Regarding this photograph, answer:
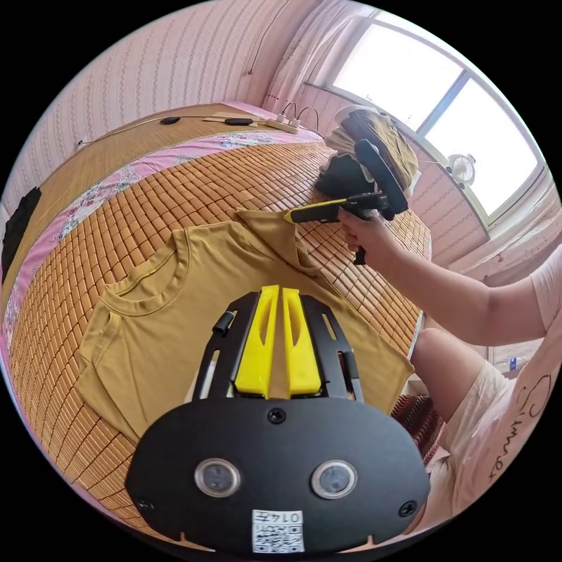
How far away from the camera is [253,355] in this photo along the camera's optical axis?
7.3 cm

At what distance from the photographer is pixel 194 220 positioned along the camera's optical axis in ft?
0.99

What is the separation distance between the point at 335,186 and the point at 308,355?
0.51 metres

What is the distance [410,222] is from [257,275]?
84.4 centimetres

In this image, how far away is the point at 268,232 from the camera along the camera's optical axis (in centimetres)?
32.7

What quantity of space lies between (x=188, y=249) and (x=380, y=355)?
443 mm

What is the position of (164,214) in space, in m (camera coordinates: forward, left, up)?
(0.287, 0.261, 0.157)

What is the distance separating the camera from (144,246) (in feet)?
0.82

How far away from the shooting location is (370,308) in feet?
1.14

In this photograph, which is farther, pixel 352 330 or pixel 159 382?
pixel 352 330

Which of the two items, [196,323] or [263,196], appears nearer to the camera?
[196,323]

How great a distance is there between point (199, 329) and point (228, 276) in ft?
0.34

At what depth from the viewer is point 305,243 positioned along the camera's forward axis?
14.32 inches

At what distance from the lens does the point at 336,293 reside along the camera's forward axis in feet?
1.07

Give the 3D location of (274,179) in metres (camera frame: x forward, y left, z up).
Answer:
(0.441, 0.026, 0.324)

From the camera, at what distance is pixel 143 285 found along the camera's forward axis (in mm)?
223

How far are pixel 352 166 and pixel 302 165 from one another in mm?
239

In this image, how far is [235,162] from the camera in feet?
1.42

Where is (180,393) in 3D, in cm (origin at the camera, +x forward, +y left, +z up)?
(18.5, 15.2, -15.8)

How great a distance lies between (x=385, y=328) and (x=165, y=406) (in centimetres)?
45.7

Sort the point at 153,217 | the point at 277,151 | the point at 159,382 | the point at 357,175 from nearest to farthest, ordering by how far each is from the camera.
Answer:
the point at 159,382
the point at 153,217
the point at 357,175
the point at 277,151

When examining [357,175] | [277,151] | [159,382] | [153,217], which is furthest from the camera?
[277,151]

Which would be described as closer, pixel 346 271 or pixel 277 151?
pixel 346 271
